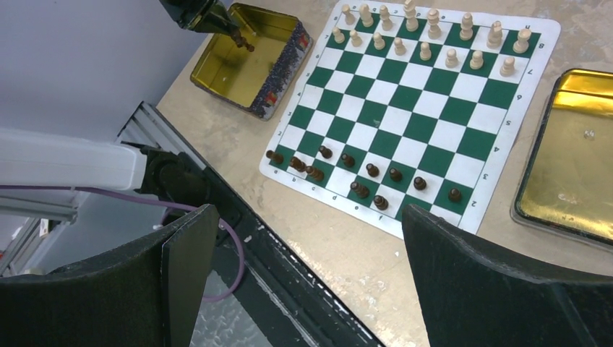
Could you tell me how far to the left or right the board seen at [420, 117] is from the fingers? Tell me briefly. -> About 15.2 cm right.
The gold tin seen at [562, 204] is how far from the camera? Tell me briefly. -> About 34.7 cm from the camera.
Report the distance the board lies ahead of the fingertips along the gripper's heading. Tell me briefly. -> About 25.8 cm along the axis.
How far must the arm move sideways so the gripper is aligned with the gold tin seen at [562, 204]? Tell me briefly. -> Around 28.2 cm right.
